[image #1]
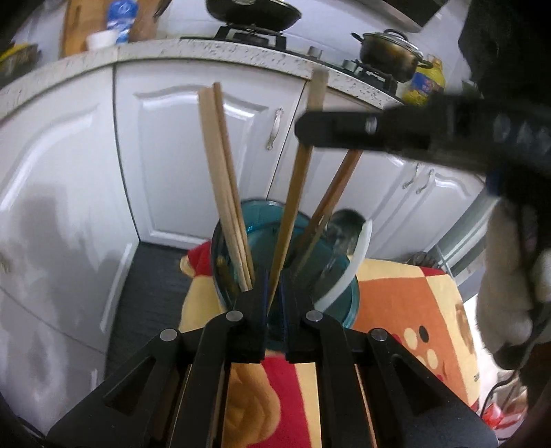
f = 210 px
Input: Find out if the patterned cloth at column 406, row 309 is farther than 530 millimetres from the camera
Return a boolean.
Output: false
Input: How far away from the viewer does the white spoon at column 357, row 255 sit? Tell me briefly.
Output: The depth is 143 millimetres.
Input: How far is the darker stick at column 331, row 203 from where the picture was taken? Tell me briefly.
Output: Depth: 173 millimetres.
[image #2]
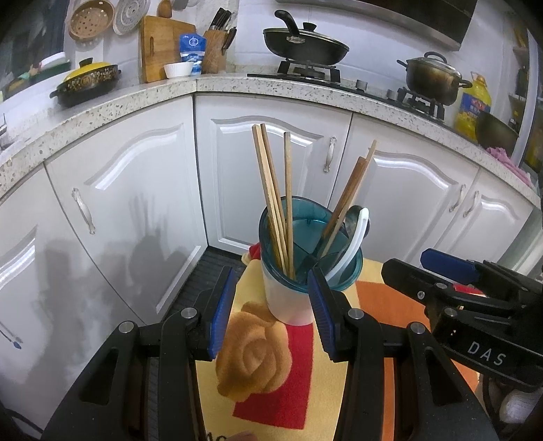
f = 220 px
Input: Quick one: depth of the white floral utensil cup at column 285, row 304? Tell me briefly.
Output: Close to 231 millimetres.
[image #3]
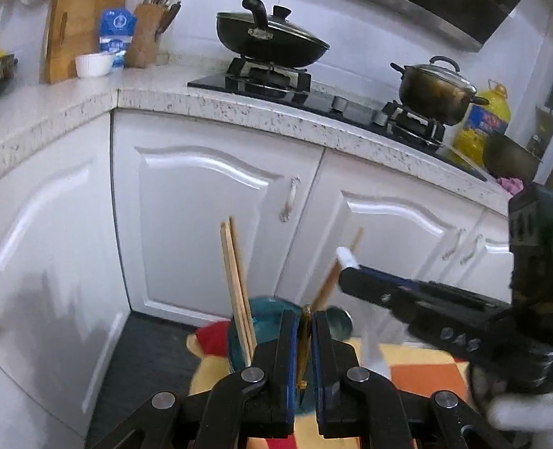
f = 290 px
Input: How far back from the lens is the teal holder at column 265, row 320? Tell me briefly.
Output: That's 293 millimetres.
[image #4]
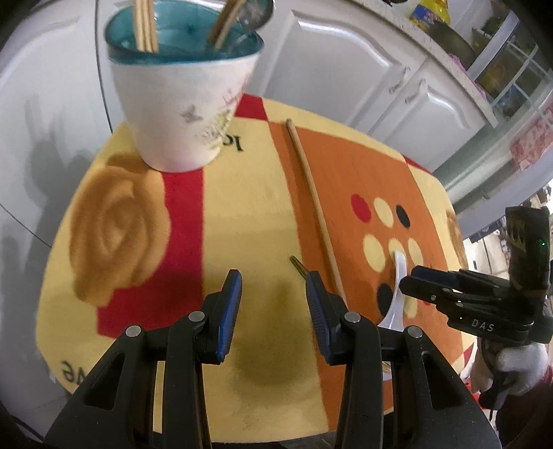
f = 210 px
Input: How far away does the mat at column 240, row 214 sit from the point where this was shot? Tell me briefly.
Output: Approximately 180 millimetres.
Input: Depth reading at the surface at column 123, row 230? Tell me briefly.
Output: Its depth is about 140 millimetres.
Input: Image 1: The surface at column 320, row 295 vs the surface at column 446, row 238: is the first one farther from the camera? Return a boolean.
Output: false
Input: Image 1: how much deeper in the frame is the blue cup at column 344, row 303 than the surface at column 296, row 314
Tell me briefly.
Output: Around 77 millimetres deeper.
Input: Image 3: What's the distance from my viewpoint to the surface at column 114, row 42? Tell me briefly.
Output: Maybe 585 millimetres.
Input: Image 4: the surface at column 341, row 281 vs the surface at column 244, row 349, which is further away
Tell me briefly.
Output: The surface at column 341, row 281 lies farther out.
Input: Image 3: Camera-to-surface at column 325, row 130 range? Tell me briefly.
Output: 493 millimetres.
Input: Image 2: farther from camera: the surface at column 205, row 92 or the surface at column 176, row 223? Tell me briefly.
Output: Looks like the surface at column 176, row 223.
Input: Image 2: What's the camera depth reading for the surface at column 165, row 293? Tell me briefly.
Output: It's roughly 662 millimetres from the lens.
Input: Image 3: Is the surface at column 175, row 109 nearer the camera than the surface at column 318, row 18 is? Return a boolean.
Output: true
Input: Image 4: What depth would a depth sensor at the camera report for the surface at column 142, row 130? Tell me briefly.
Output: That's 126 millimetres.
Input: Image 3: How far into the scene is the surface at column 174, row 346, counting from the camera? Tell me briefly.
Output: Approximately 836 millimetres.
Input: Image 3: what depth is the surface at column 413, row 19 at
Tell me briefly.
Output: Maybe 783 millimetres.
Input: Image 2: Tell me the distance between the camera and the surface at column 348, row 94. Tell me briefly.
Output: Depth: 416 millimetres.
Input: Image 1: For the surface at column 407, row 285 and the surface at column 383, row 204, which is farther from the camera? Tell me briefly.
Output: The surface at column 383, row 204 sits farther back.
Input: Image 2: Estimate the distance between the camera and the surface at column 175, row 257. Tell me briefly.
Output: Close to 697 millimetres.
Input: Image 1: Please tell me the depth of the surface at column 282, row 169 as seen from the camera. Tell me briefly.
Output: That's 539 millimetres.
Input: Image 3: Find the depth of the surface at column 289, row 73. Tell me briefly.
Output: 751 millimetres, roughly.
